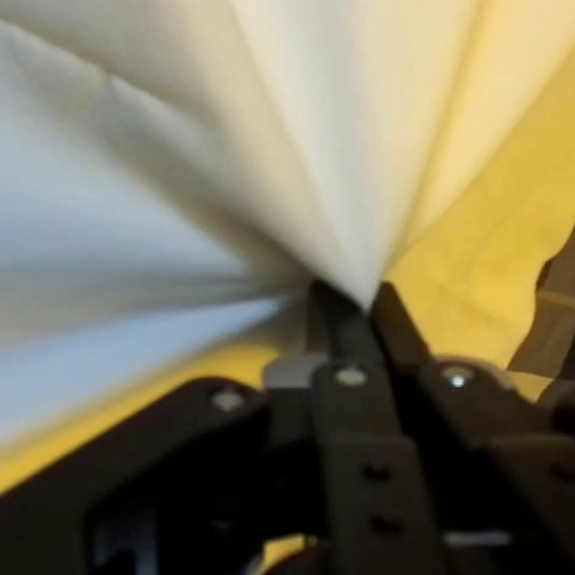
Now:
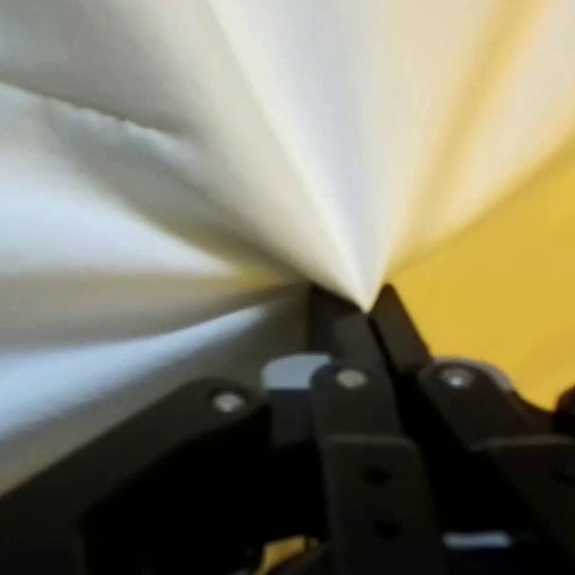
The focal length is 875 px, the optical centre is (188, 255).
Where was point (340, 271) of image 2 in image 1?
moved
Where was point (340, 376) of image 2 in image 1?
on the gripper
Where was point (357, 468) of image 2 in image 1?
on the gripper
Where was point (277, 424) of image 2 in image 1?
on the gripper
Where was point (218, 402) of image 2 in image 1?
on the gripper
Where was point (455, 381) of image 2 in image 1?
on the gripper
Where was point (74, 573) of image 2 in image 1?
on the gripper
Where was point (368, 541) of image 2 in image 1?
on the gripper
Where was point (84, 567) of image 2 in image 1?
on the gripper
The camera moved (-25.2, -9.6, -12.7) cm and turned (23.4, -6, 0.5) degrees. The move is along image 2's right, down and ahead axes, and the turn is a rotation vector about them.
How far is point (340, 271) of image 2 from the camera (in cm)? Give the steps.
Match in image 1: it moved, so can't triangulate
Depth ≈ 15.2 cm
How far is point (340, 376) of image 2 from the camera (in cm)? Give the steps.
Match in image 1: it moves with the camera, so can't triangulate
Depth ≈ 12.8 cm
